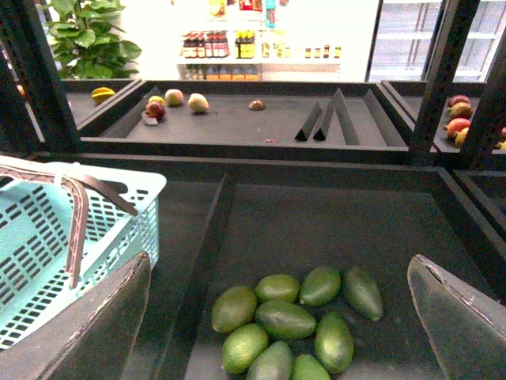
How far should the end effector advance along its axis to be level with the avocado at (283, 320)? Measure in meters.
About 0.259 m
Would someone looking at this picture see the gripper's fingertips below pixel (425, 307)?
No
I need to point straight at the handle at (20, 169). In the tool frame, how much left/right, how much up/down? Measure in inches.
12.2 in to the left, 4.1 in down
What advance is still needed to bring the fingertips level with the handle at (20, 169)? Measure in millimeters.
About 286 mm
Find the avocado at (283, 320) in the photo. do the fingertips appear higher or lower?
Higher
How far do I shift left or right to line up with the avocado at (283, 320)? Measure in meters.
0.040 m to the right
